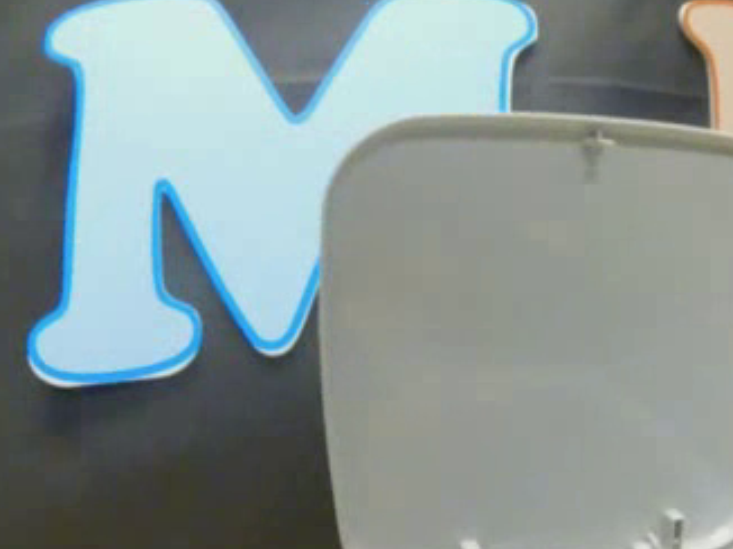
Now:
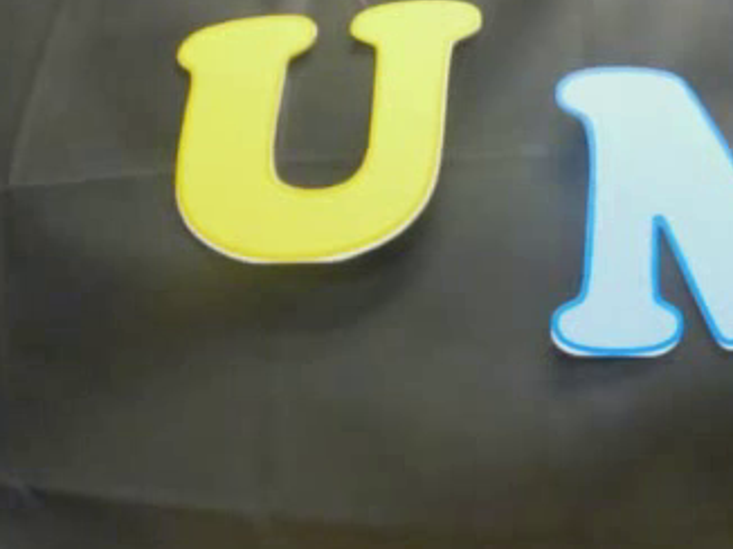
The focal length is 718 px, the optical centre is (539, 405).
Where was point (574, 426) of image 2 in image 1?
[85, 478]
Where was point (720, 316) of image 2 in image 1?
[254, 309]
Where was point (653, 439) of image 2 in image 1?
[187, 486]
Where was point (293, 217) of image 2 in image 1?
out of view
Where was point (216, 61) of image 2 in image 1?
out of view
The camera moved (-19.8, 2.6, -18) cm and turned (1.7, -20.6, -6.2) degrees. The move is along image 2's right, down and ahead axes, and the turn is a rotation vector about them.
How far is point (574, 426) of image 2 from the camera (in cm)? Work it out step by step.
Match in image 1: (85, 478)
Lens distortion: too large to triangulate
Depth ≈ 73.2 cm
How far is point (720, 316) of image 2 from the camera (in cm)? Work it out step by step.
Match in image 1: (254, 309)
Lens distortion: too large to triangulate
Depth ≈ 71.9 cm
